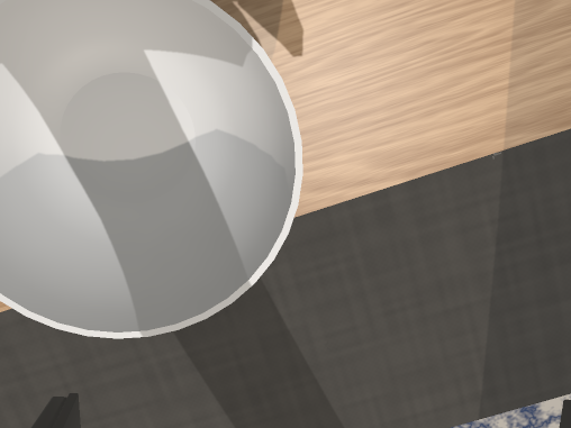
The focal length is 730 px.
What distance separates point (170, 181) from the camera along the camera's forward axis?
0.342 meters

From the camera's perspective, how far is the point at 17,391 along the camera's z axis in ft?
1.242

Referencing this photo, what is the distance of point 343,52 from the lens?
33.2 centimetres

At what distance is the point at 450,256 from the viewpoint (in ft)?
1.217

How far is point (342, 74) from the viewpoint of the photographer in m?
0.335

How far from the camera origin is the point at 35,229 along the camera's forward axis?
12.93 inches

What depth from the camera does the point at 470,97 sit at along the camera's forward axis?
343mm

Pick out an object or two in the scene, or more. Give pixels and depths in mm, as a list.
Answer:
- bowl [108, 153]: 335 mm

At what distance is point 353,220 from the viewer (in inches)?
14.19
